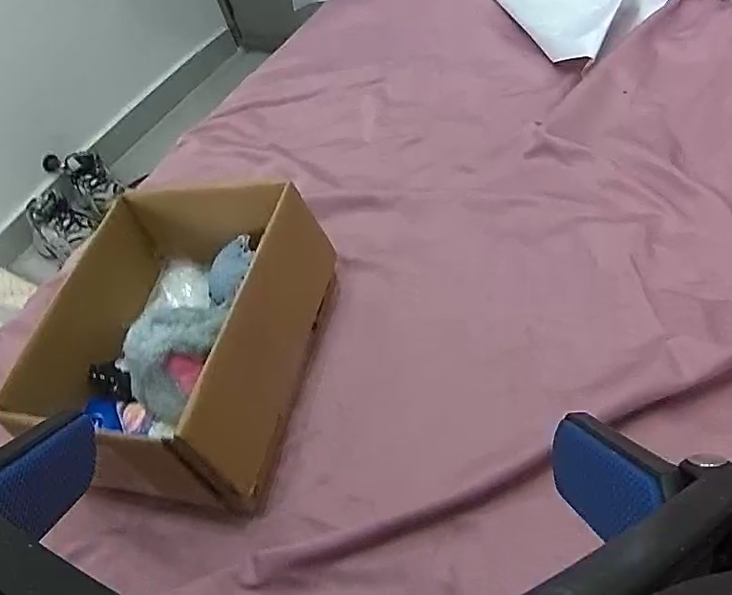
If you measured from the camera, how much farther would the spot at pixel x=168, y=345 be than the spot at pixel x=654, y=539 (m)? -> 0.324
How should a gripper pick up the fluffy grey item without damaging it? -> Close the gripper gently around a thick part of it and lift it straight up so it doesn't snag on its surroundings.
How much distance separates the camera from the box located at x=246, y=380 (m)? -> 0.392
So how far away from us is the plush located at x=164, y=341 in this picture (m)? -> 0.398
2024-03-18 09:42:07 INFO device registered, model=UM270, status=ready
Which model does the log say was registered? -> The log says the registered model was UM270.
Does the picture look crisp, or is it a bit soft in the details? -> It looks a bit soft, with fine details somewhat blurred.
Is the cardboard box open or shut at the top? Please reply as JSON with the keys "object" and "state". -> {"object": "cardboard box", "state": "open"}
